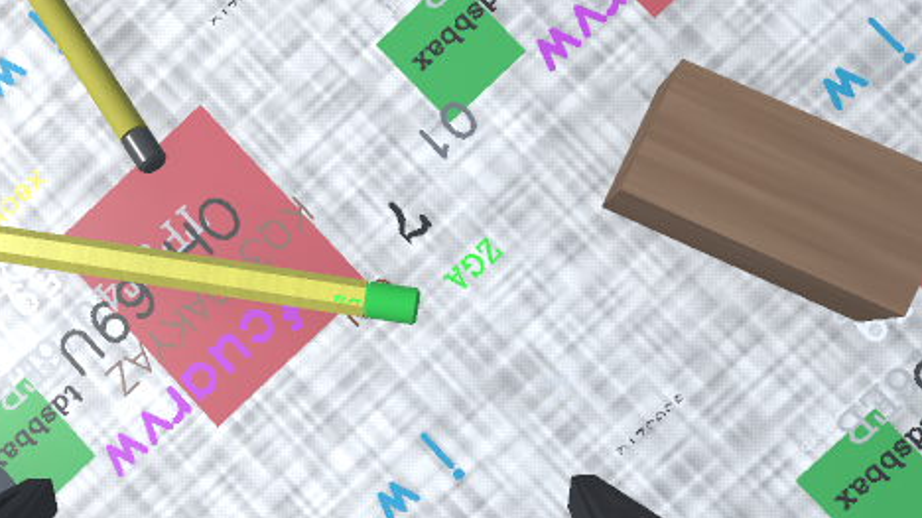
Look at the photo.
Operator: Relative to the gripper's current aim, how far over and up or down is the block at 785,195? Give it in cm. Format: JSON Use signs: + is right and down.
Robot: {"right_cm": 11, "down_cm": -3}
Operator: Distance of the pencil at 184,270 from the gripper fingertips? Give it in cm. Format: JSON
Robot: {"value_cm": 10}
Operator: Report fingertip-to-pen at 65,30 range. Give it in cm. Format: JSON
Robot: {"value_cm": 16}
